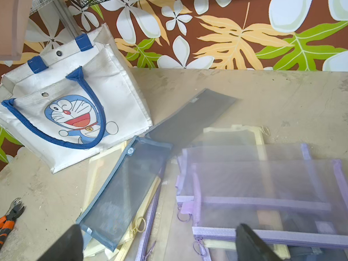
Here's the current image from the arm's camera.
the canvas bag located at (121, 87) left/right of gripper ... Left
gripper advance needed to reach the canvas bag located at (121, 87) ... 37.8 cm
